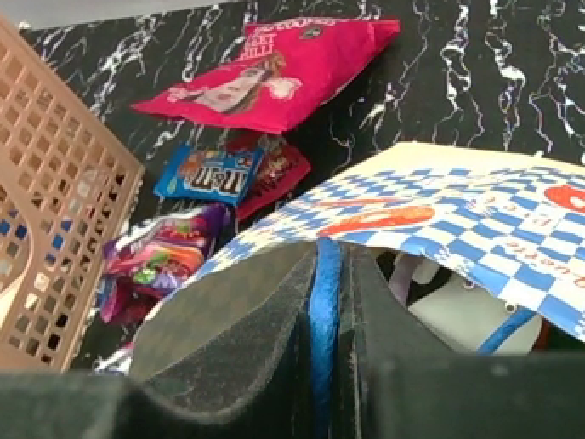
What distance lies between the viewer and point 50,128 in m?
0.651

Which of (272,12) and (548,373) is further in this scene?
(272,12)

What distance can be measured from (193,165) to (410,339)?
0.640 metres

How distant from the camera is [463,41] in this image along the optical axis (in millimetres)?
686

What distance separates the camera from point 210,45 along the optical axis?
0.858 meters

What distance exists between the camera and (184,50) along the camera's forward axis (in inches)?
34.33

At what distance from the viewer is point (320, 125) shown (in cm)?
70.2

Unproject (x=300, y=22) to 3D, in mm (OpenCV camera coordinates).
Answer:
(9, -210, 710)

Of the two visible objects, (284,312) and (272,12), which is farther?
(272,12)

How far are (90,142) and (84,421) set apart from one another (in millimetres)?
697

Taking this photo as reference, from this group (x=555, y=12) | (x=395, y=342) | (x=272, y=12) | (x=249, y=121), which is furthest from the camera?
(x=272, y=12)

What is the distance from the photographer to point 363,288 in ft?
0.381

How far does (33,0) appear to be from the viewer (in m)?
1.037

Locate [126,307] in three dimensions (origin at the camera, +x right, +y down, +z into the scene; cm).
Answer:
(-14.2, 7.6, 60.6)

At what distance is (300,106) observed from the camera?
1.932ft

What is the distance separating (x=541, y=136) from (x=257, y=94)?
261 millimetres

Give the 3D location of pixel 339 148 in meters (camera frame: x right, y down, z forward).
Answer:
(0.048, -0.072, 0.673)

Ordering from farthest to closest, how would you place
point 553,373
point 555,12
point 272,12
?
point 272,12, point 555,12, point 553,373

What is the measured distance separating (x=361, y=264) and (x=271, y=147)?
0.568m

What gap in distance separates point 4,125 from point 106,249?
0.543 ft

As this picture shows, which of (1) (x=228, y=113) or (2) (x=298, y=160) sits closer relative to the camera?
(1) (x=228, y=113)

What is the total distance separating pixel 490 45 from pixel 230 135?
0.974ft

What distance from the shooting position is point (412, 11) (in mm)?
745
